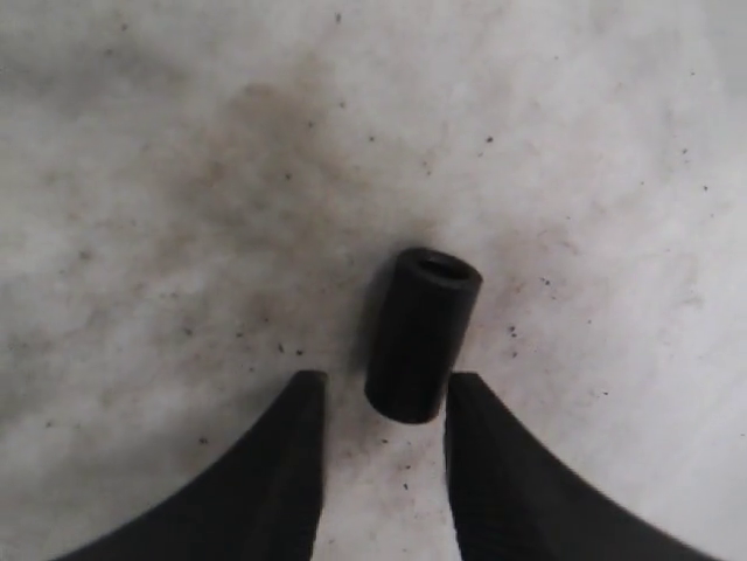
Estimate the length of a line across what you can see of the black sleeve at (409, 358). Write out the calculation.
Real size ≈ 3.7 cm
Endpoints: (390, 418), (444, 253)
Apparent size = √((444 - 390)² + (418 - 253)²) = 174 px
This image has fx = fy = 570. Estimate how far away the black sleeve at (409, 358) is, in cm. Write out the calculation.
Depth = focal length × real size / apparent size = 570 × 3.7 / 174 = 12.1 cm
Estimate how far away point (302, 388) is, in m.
0.106
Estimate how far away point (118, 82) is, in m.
0.083
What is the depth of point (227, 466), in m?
0.080
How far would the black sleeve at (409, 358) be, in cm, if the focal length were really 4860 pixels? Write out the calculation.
Depth = focal length × real size / apparent size = 4860 × 3.7 / 174 = 103.3 cm
